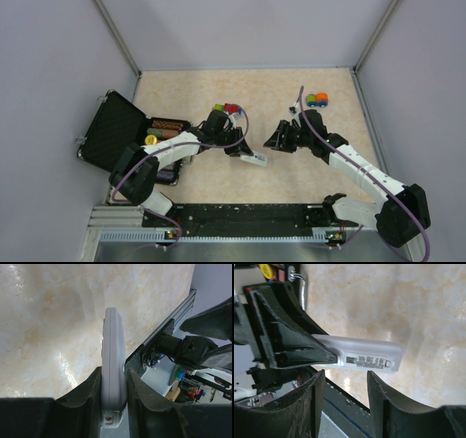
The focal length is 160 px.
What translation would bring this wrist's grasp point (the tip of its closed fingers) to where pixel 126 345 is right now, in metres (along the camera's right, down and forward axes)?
(0.026, -0.032, 0.206)

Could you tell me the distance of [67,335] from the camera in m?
0.213

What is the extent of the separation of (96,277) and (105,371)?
15.2 cm

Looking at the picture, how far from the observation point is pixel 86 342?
247mm

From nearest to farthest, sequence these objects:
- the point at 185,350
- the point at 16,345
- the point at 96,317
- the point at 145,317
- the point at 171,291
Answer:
the point at 16,345, the point at 96,317, the point at 145,317, the point at 185,350, the point at 171,291

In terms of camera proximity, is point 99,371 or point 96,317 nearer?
point 99,371

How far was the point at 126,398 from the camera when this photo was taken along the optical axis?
0.364ft

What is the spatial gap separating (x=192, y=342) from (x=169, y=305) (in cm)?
13.4

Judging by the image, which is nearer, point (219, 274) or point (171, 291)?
point (171, 291)

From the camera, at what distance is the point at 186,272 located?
476 mm

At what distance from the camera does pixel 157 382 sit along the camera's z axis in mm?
680

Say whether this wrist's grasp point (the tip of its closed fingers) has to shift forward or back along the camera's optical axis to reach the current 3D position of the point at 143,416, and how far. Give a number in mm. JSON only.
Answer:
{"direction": "back", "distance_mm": 91}

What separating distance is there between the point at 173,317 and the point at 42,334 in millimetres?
463

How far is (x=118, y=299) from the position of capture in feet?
0.889

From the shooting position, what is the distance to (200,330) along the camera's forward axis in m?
0.169

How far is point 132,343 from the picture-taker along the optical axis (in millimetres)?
371

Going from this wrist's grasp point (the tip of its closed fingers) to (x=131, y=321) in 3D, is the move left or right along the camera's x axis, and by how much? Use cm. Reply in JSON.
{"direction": "right", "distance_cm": 3.5}

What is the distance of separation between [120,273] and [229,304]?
163 mm

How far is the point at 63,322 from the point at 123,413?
0.140m

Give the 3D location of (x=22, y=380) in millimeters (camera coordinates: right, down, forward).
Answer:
(-112, 36, 185)

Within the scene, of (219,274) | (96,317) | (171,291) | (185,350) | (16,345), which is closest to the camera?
(16,345)

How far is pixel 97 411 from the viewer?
0.093 m

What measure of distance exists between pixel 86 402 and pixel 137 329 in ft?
1.030

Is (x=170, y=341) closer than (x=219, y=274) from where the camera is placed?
Yes

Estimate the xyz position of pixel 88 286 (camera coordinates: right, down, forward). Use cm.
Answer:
(-3.7, -8.7, 21.1)

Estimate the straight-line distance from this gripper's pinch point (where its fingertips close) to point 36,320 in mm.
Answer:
103

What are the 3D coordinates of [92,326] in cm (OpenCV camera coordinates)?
(-3.7, -3.9, 24.4)
